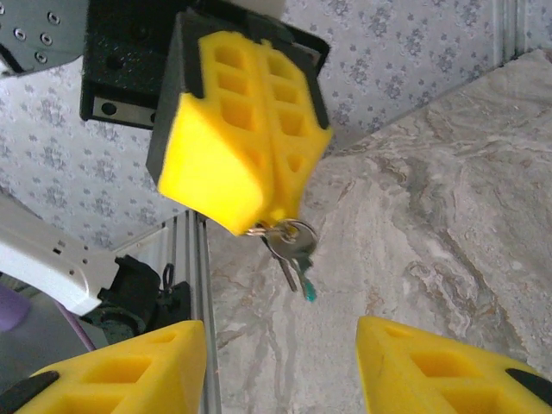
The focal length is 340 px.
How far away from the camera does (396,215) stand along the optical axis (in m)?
0.479

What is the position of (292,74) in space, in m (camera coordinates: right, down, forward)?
(0.006, -0.047, 0.120)

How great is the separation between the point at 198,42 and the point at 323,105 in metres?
0.046

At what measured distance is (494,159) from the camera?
47.3 cm

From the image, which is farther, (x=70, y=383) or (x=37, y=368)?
(x=37, y=368)

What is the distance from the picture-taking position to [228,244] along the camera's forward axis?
0.591 metres

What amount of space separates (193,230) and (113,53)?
0.563m

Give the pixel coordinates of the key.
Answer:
(291, 252)

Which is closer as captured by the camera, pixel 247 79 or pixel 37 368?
pixel 247 79

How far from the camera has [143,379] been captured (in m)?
0.062

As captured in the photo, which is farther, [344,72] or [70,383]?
[344,72]

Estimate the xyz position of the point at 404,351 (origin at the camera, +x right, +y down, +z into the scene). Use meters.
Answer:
(0.027, 0.030, 0.071)

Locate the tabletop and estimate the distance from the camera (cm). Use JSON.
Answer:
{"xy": [448, 216], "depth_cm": 43.9}

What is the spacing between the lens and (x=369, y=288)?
16.29 inches

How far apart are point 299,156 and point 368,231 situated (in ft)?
1.313

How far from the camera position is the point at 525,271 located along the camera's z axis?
0.350 metres

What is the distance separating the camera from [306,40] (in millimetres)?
156

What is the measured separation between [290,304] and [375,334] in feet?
1.248

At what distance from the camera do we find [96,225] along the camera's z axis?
71.0 centimetres
